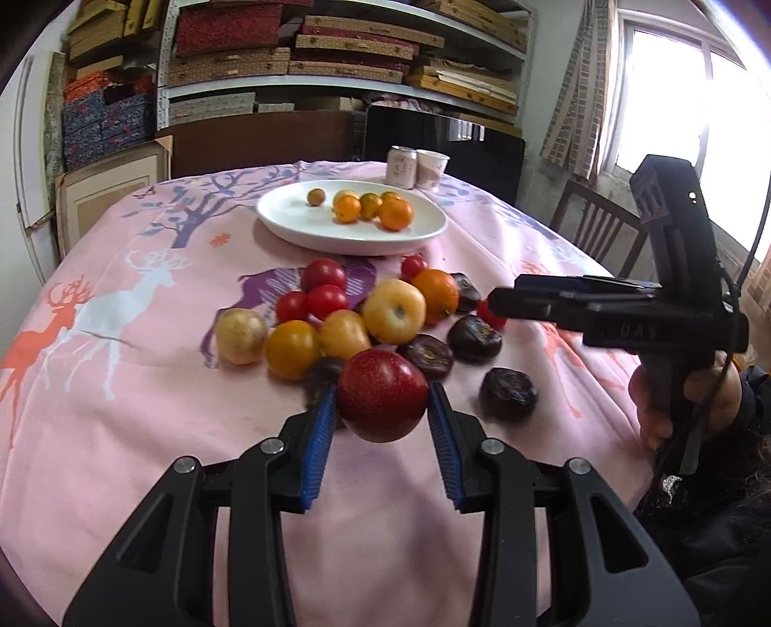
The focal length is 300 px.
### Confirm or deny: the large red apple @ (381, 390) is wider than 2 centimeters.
yes

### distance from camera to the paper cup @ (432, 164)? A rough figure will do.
about 0.57 meters

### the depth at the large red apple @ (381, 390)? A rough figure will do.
about 0.11 meters

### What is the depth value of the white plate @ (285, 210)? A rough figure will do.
about 0.39 meters

